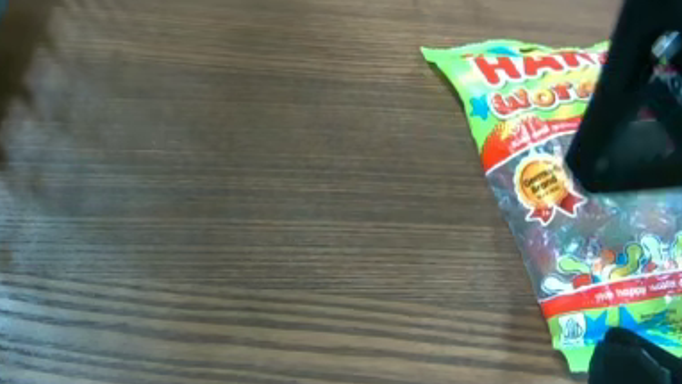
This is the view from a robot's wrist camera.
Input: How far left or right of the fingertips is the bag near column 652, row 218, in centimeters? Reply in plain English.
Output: The off-center distance of the bag near column 652, row 218 from the gripper centerline is 14.1 centimeters right.
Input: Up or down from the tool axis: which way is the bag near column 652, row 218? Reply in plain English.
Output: For pointing at the bag near column 652, row 218, the required vertical shift in the gripper's own frame is down.
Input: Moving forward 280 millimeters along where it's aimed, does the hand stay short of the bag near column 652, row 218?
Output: no
